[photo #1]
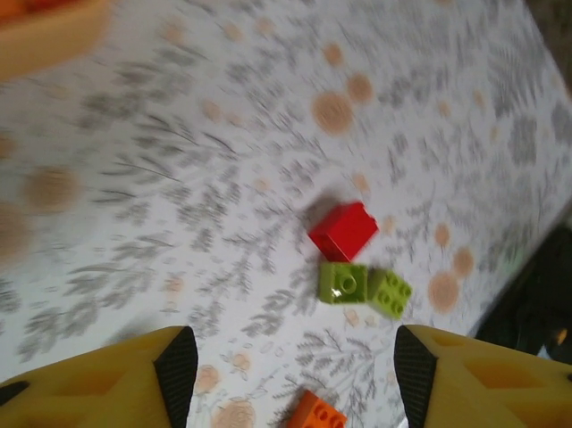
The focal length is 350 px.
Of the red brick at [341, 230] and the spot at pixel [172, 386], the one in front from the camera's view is the spot at pixel [172, 386].
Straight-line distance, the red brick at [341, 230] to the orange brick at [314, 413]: 0.136 meters.
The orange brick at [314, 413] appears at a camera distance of 0.253 meters.
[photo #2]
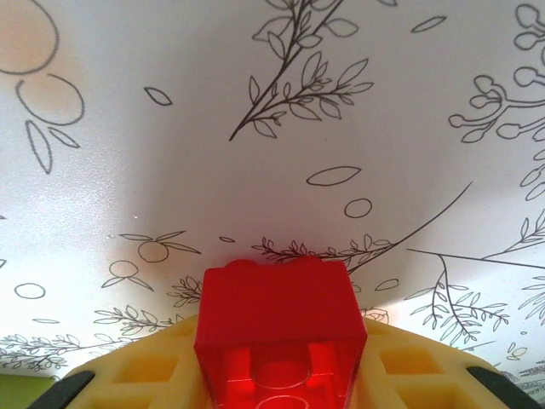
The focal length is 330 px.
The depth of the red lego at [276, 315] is 0.068 meters.
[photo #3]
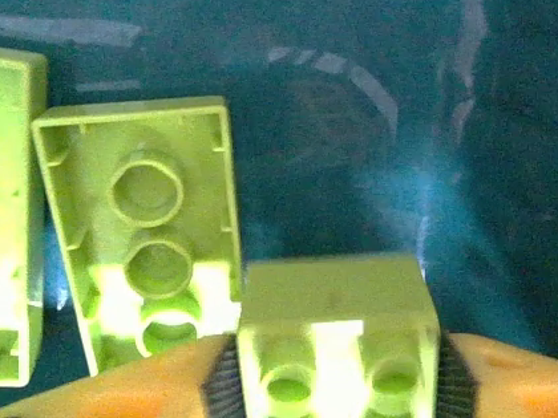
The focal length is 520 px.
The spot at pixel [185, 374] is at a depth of 0.078 meters.
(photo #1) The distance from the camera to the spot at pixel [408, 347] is 0.084 meters.
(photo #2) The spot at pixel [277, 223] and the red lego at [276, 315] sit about 0.020 meters from each other.
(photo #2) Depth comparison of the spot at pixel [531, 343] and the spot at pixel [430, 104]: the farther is the spot at pixel [531, 343].
